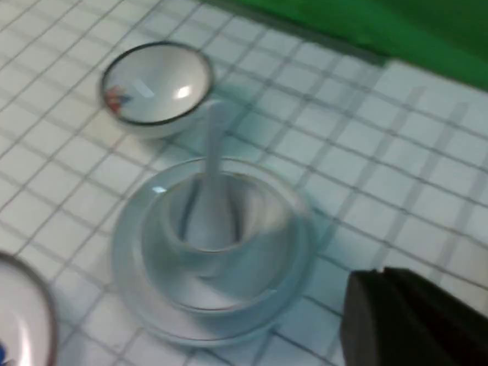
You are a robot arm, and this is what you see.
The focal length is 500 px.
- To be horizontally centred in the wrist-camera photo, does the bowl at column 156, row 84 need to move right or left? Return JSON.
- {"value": "right"}
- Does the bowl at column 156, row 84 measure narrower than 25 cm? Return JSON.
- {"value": true}
